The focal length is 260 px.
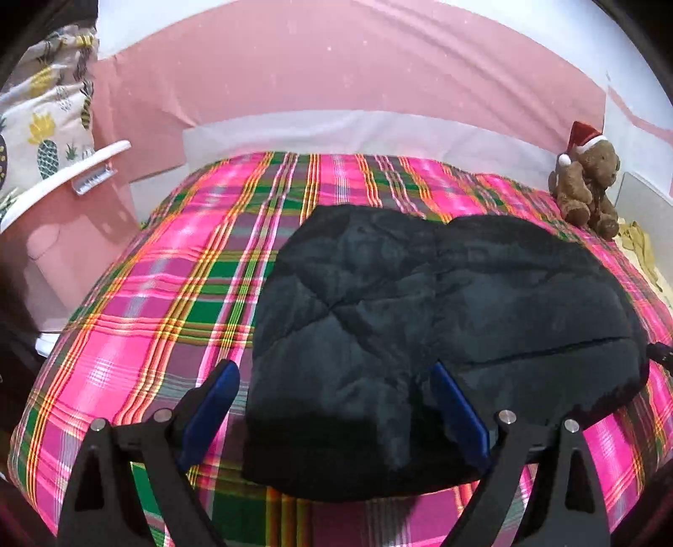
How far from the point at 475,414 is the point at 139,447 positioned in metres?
0.104

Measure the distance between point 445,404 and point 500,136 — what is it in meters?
0.968

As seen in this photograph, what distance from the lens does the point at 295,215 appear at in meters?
0.438

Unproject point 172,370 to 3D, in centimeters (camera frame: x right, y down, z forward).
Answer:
(-14.7, 7.5, 19.6)

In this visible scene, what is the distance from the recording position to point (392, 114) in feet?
2.127

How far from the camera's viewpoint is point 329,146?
72.4 cm

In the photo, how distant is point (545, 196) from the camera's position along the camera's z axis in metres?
0.697

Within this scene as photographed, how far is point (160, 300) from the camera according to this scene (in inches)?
10.17

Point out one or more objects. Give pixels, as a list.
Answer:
- large dark quilted garment (420, 328)

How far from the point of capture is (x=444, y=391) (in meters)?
0.090

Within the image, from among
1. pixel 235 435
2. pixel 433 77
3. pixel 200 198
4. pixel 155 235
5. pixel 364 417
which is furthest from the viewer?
pixel 433 77

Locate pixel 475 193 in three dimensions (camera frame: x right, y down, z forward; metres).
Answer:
(0.390, -0.261, 0.596)

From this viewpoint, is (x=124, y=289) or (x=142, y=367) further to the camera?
(x=124, y=289)

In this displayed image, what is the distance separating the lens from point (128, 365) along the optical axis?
0.621ft

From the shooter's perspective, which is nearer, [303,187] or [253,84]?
[303,187]

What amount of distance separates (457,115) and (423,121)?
0.123 metres

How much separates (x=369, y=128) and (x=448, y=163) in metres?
0.293

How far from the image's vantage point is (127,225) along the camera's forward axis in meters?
0.473
